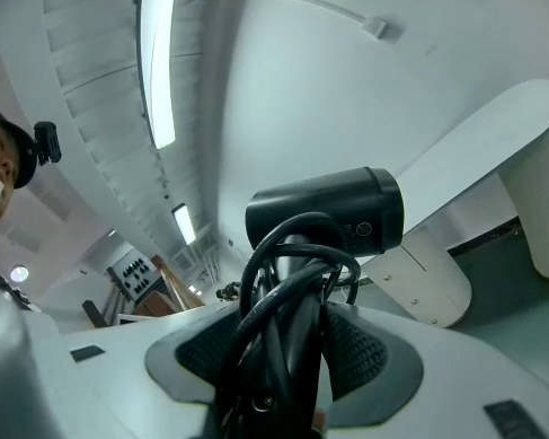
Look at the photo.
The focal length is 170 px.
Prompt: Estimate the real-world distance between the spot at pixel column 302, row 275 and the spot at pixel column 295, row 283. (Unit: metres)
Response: About 0.006 m.

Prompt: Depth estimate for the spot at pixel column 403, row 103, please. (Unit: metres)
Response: 0.621 m from the camera.

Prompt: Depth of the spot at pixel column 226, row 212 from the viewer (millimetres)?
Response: Maybe 2770 mm.

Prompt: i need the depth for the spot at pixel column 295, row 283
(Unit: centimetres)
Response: Estimated at 9.1 cm.

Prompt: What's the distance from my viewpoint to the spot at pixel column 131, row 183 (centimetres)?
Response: Around 152.9 cm.

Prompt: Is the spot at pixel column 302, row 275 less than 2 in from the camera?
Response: no

